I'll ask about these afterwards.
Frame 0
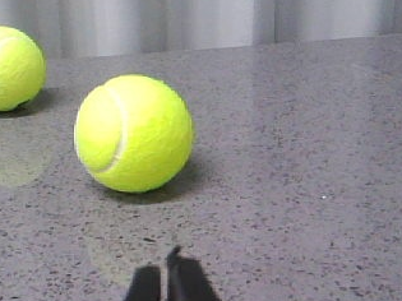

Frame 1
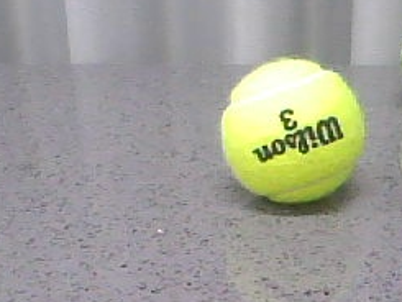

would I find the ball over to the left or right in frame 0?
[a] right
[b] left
b

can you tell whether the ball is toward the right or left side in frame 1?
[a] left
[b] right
b

